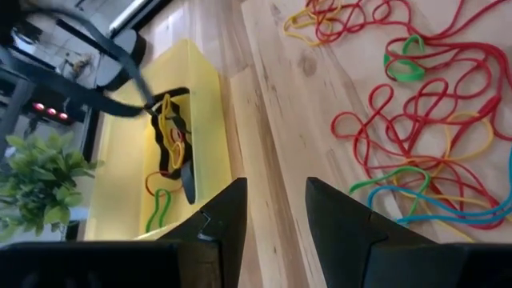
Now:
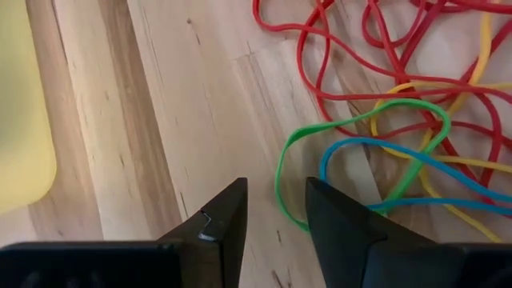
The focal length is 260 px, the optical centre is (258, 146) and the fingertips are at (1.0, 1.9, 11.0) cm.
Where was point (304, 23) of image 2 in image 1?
[356, 134]
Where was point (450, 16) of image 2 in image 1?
[432, 125]
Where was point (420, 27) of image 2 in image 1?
[416, 131]
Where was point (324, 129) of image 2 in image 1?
[369, 183]
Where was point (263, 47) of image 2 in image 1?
[336, 146]
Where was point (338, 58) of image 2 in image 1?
[375, 148]
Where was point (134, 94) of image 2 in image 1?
[274, 173]
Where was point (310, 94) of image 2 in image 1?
[361, 167]
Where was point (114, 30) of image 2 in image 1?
[265, 142]
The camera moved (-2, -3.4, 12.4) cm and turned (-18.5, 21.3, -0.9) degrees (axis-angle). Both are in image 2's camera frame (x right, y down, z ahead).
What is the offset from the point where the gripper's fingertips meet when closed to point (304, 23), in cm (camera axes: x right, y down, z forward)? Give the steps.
Match in image 1: (356, 134)
Lens distortion: small
Corrected for the turn = (356, 134) rotated by (18.5, -21.3, 0.9) degrees = (258, 49)
Disparity in x = 258 - 304 = -46 px
Pixels from centre = 258 - 258 = 0 px
Depth = (focal length * move right - pixels from centre * move ahead) / disparity = (260 * (-2) - 0 * 12.4) / (-46) = (-520 - 0) / (-46) = -520 / (-46) = 11.3 cm
Right of the camera = (x - centre x) * depth / focal length = (304 - 258) * 11.3 / 260 = 2.0 cm
Down from the camera = (y - centre y) * depth / focal length = (23 - 146) * 11.3 / 260 = -5.3 cm
From the fingertips = (right, down, depth) - fingertips = (2.0, -5.3, 11.3) - (1.0, 1.9, 11.0) = (1.0, -7.2, 0.3) cm
Between the fingers? no
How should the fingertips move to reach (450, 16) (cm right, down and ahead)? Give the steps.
Match in image 1: (432, 125)
Lens distortion: small
Corrected for the turn = (432, 125) rotated by (18.5, -21.3, 0.9) degrees = (323, 47)
Disparity in x = 323 - 450 = -127 px
Pixels from centre = 323 - 258 = 65 px
Depth = (focal length * move right - pixels from centre * move ahead) / disparity = (260 * (-2) - 65 * 12.4) / (-127) = (-520 - 806) / (-127) = -1326 / (-127) = 10.4 cm
Right of the camera: about 7.8 cm
Down from the camera: about -5.2 cm
From the fingertips = (right, down, depth) - fingertips = (7.8, -5.2, 10.4) - (1.0, 1.9, 11.0) = (6.8, -7.1, -0.6) cm
Between the fingers? no
